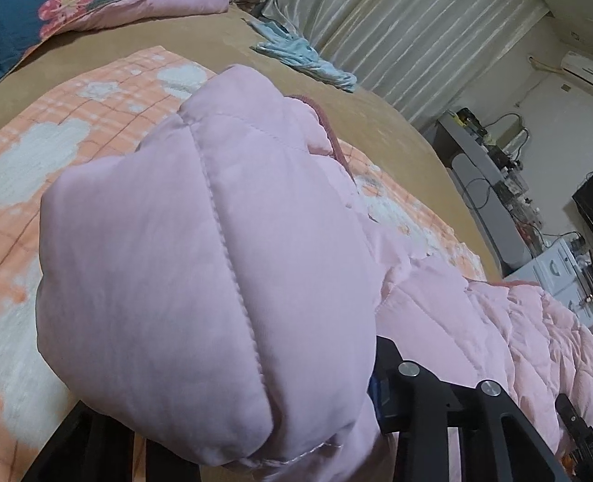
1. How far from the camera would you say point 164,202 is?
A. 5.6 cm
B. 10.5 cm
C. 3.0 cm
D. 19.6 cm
A. 5.6 cm
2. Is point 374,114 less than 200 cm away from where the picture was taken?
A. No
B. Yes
B. Yes
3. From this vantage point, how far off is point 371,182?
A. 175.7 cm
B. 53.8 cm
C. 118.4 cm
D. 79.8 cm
B. 53.8 cm
